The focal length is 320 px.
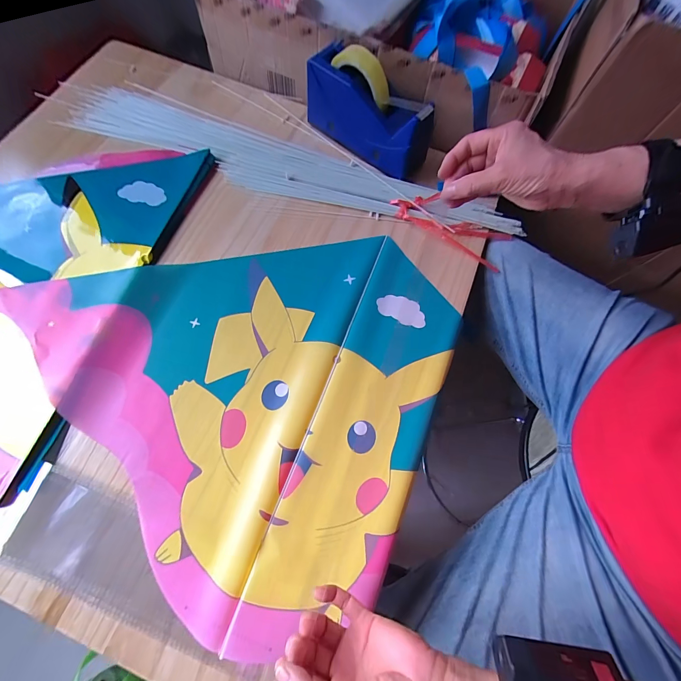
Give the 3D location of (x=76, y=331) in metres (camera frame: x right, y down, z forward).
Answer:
(-0.334, -0.011, 0.406)

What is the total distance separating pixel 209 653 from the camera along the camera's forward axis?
12.42 inches

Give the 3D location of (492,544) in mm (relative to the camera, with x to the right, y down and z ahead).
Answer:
(188, 252, 396)

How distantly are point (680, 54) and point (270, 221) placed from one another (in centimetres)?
56.9

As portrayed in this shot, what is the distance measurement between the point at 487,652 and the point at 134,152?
0.82 metres

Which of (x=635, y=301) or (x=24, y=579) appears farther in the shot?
(x=635, y=301)

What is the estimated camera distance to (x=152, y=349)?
41.7cm

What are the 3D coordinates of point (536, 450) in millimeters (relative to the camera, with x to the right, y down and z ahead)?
(296, 167, 484)

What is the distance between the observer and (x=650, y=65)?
41.0 cm

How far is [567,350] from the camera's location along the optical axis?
1.396ft

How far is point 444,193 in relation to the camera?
354 millimetres

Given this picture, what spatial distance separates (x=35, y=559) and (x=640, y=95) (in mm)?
932

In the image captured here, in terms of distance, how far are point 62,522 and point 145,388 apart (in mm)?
157

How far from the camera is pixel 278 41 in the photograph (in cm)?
56.7

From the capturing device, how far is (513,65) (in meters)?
0.50

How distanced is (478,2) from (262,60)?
397 millimetres

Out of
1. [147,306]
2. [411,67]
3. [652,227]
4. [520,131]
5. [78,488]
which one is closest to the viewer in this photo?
[652,227]

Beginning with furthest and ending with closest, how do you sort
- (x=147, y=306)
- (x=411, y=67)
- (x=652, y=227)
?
(x=411, y=67) > (x=147, y=306) > (x=652, y=227)

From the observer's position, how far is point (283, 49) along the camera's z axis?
57.3 centimetres

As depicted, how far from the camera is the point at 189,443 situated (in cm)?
38.0

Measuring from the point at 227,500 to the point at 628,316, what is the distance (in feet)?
1.80

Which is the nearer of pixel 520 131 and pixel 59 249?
pixel 520 131

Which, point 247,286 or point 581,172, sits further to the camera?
point 247,286
